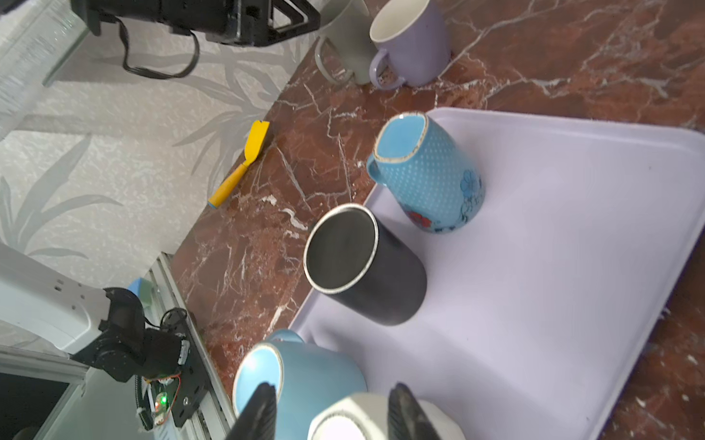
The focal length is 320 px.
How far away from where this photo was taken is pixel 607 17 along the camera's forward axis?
1.146ft

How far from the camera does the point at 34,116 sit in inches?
20.98

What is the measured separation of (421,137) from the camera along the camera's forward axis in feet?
0.893

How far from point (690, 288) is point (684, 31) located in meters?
0.219

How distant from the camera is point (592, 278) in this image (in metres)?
0.258

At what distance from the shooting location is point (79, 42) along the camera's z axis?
1.638 feet

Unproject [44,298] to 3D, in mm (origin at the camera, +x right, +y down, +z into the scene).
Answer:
(-346, 82, 338)

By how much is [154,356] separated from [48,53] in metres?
0.474

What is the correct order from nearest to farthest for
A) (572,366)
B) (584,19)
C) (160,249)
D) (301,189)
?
(572,366), (584,19), (301,189), (160,249)

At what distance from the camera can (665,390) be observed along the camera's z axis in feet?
0.704

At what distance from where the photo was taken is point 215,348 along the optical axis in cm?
47.5

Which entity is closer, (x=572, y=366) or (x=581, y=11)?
(x=572, y=366)

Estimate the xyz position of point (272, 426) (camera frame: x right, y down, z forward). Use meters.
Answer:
(-0.022, 0.053, 0.088)

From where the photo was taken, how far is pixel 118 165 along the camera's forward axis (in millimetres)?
636

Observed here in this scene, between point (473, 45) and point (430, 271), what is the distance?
0.301 metres

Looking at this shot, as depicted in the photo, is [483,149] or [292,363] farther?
[483,149]

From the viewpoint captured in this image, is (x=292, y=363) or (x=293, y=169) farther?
(x=293, y=169)

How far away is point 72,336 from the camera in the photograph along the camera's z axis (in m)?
0.367

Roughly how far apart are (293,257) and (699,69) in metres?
0.440

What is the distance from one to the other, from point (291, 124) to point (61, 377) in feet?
2.336

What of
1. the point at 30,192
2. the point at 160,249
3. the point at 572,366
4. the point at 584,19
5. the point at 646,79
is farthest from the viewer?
the point at 160,249

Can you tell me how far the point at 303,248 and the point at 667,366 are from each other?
1.192 feet

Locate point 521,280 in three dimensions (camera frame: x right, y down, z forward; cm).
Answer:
(13.9, 4.7, 28.4)
